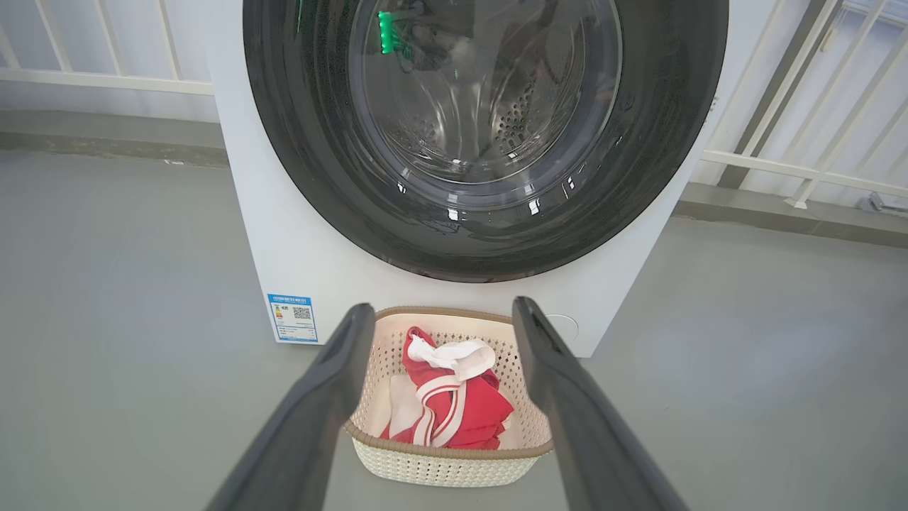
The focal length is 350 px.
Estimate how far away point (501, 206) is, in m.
0.451
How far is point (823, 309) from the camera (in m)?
0.898
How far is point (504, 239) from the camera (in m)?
0.441
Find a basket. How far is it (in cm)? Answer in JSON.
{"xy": [401, 462], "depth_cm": 38.5}
